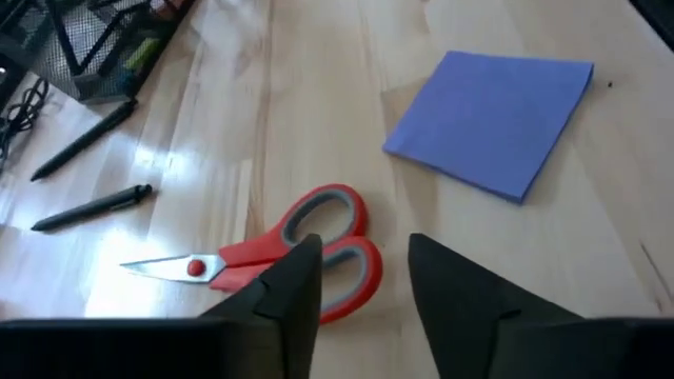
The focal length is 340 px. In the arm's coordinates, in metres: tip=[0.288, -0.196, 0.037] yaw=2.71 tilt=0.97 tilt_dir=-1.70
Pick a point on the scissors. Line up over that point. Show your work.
Scissors: pixel (228, 268)
Spot straight below the gripper: (402, 285)
Gap right in the picture ≈ -0.093 m
Gap up in the picture ≈ 0.020 m
Picture right, in the arm's axes = (cos(yaw), sin(yaw)) = (cos(2.71), sin(2.71)) = (-0.908, 0.418)
Picture up, in the arm's axes = (-sin(yaw), cos(yaw)) = (-0.418, -0.908)
Move = gap right · picture right + gap up · picture up = -0.093 · (-0.908, 0.418) + 0.020 · (-0.418, -0.908) = (0.076, -0.057) m
Target = tip + move = (0.288, -0.196) + (0.076, -0.057) = (0.364, -0.253) m
Length of the move = √(0.076² + (-0.057)²) = 0.095 m
Lined up before the move (within 0.02 m)? 0.095 ≥ 0.02, so no
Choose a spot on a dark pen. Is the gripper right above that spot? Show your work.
Dark pen: pixel (122, 112)
Spot straight below the gripper: (402, 285)
Gap right in the picture ≈ -0.252 m
Gap up in the picture ≈ 0.194 m
Picture right, in the arm's axes = (cos(yaw), sin(yaw)) = (cos(2.71), sin(2.71)) = (-0.908, 0.418)
Picture up, in the arm's axes = (-sin(yaw), cos(yaw)) = (-0.418, -0.908)
Move = gap right · picture right + gap up · picture up = -0.252 · (-0.908, 0.418) + 0.194 · (-0.418, -0.908) = (0.148, -0.281) m
Target = tip + move = (0.288, -0.196) + (0.148, -0.281) = (0.436, -0.477) m
Length of the move = √(0.148² + (-0.281)²) = 0.318 m
Lined up (within 0.02 m)? 0.318 ≥ 0.02, so no
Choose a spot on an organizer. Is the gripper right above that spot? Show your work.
Organizer: pixel (90, 42)
Spot straight below the gripper: (402, 285)
Gap right in the picture ≈ -0.309 m
Gap up in the picture ≈ 0.291 m
Picture right, in the arm's axes = (cos(yaw), sin(yaw)) = (cos(2.71), sin(2.71)) = (-0.908, 0.418)
Picture up, in the arm's axes = (-sin(yaw), cos(yaw)) = (-0.418, -0.908)
Move = gap right · picture right + gap up · picture up = -0.309 · (-0.908, 0.418) + 0.291 · (-0.418, -0.908) = (0.159, -0.393) m
Target = tip + move = (0.288, -0.196) + (0.159, -0.393) = (0.447, -0.589) m
Length of the move = √(0.159² + (-0.393)²) = 0.424 m
Lined up (within 0.02 m)? 0.424 ≥ 0.02, so no
